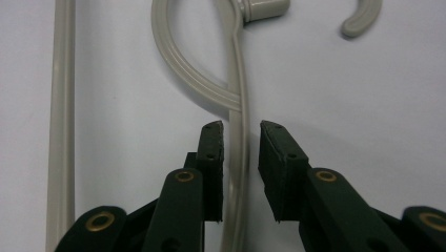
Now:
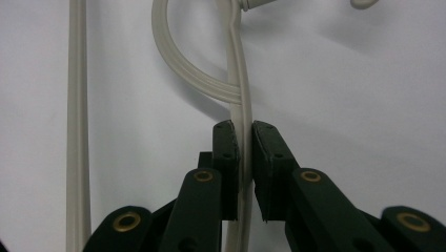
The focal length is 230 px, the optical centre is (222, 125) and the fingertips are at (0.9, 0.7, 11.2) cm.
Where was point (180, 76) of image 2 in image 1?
[179, 78]
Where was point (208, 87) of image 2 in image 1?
[209, 92]
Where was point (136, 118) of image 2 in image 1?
[126, 118]
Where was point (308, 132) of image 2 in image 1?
[314, 134]
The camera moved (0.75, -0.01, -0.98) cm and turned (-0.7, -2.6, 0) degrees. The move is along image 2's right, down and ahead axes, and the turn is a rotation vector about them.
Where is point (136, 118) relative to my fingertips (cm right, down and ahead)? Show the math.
In image 1: (126, 118)
Lens distortion: small
Without the rotation = (126, 118) rotated by (0.7, 2.6, 0) degrees = (138, 115)
Shift in y = 115 - 118 = -3 px, too small to triangulate
Depth by eye: about 14.1 cm
Right of the camera = (x - centre x) * depth / focal length = (136 - 222) * 14.1 / 230 = -5.3 cm
Down from the camera = (y - centre y) * depth / focal length = (118 - 125) * 14.1 / 230 = -0.4 cm
Offset = (right, down, depth) - fingertips = (-5.3, -0.4, 14.1) - (0.9, 0.7, 11.2) = (-6.2, -1.1, 2.9) cm
Between the fingers? no
